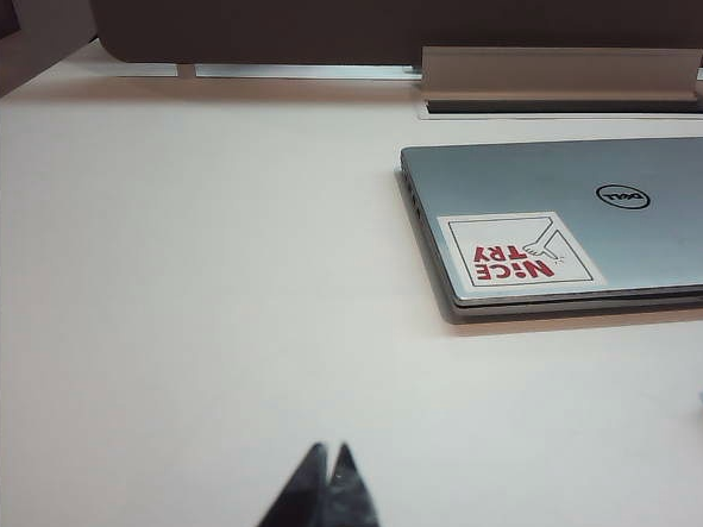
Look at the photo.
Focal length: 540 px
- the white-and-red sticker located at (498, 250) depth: 14.2 in
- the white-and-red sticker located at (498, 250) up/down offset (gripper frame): down: 3.8 in
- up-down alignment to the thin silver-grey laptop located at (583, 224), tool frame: down: 3.7 in
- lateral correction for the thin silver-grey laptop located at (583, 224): right
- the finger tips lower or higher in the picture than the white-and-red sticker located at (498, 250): lower
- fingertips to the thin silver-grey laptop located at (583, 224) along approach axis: 11.3 in
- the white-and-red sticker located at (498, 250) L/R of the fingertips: right
